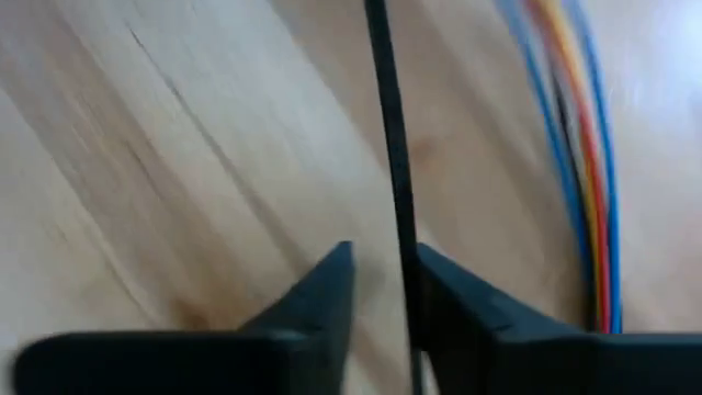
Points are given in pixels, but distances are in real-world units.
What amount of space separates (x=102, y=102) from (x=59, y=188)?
3.0 centimetres

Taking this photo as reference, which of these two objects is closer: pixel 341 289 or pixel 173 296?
pixel 341 289

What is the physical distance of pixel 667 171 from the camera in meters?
0.12

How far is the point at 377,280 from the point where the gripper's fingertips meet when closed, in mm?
9

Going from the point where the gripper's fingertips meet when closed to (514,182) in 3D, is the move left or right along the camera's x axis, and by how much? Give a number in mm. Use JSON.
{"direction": "right", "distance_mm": 43}

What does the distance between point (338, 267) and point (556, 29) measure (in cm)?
11.0

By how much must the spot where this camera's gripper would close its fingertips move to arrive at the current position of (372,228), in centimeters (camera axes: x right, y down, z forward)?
(-0.4, -0.9, 0.5)

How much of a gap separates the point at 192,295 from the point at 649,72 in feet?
0.55

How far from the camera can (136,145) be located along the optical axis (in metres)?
0.11

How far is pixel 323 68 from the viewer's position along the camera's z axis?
0.12 m

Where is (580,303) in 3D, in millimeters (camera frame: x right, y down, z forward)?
(75, 34, 116)

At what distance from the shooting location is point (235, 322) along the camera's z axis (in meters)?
0.11

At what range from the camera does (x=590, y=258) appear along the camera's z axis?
117 millimetres

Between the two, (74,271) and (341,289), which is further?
(74,271)

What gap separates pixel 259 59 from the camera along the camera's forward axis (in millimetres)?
115

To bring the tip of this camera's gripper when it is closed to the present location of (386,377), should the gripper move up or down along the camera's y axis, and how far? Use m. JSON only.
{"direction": "down", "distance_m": 0.038}

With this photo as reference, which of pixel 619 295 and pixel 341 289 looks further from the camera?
pixel 619 295

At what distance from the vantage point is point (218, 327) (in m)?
0.11

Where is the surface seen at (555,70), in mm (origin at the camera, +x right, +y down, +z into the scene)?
(69, -43, 120)

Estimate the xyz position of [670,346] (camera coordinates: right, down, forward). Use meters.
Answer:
(0.032, 0.015, 0.035)

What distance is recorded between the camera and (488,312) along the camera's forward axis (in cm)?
6.4

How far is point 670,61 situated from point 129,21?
0.18 meters

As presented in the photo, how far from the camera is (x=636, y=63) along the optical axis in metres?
0.12

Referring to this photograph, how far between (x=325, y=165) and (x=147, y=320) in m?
0.07

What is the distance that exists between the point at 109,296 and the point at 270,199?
5.8 centimetres
